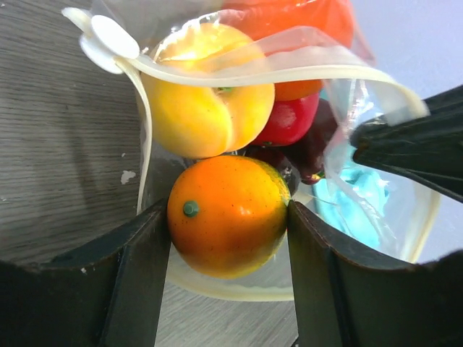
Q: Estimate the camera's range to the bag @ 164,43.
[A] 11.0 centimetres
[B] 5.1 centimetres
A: A
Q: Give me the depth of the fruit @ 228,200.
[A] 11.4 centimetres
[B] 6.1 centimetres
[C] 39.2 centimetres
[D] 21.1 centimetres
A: A
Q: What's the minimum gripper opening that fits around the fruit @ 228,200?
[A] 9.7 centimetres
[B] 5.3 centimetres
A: B
